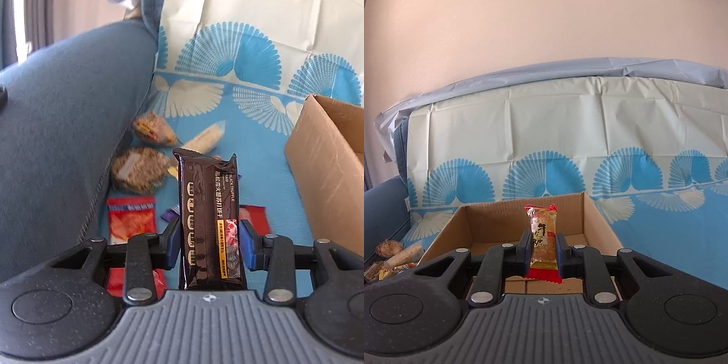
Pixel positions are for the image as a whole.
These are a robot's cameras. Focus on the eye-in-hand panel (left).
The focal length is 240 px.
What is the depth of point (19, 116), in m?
0.146
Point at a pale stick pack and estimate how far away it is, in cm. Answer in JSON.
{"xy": [205, 138], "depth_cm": 37.3}
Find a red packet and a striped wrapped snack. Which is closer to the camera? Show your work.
Red packet: pixel (131, 218), depth ≈ 27.5 cm
Striped wrapped snack: pixel (151, 129), depth ≈ 35.5 cm
Depths: 27.5 < 35.5
Closer: red packet
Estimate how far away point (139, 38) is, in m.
0.447
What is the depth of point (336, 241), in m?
0.259
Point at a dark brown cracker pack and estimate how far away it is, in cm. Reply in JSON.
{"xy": [209, 209], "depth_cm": 15.2}
